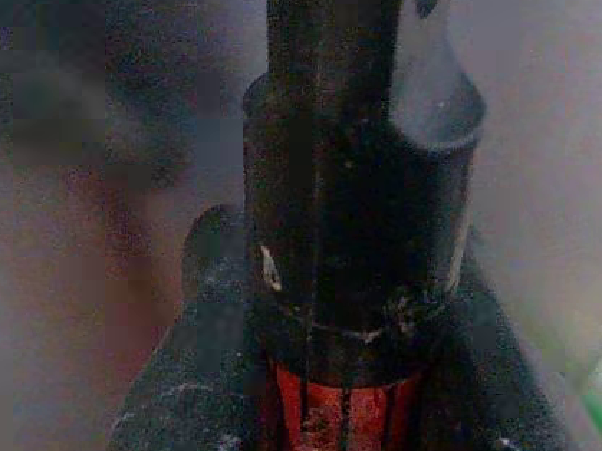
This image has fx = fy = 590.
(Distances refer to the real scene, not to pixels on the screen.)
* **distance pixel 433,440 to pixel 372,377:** 1.2 cm
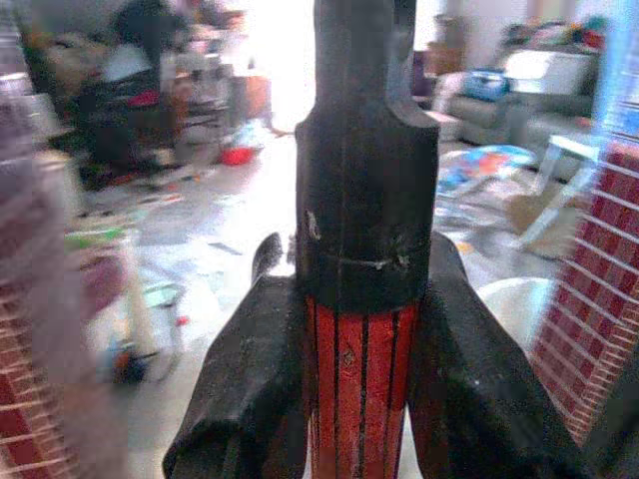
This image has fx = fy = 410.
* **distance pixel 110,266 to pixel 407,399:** 90.3 cm
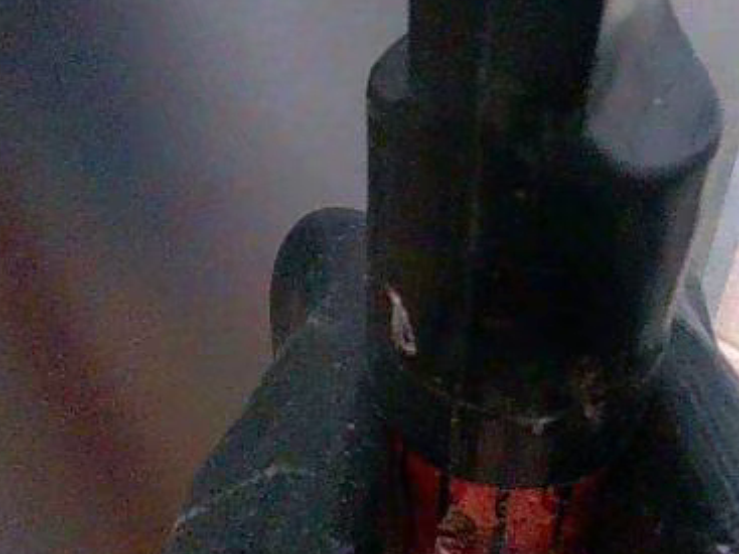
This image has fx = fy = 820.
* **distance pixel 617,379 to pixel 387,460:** 2.0 cm
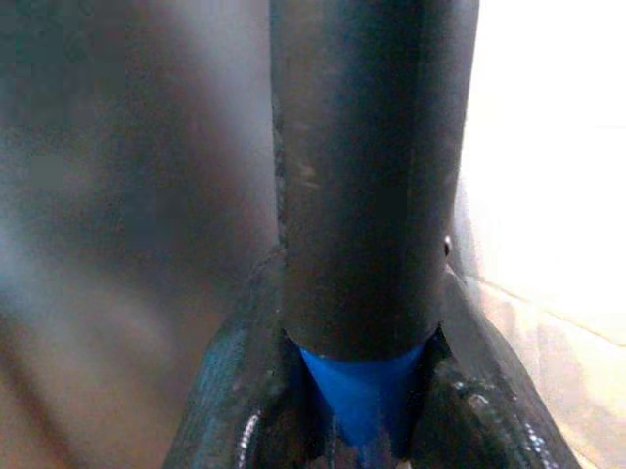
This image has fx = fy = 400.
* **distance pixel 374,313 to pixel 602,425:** 54.1 cm
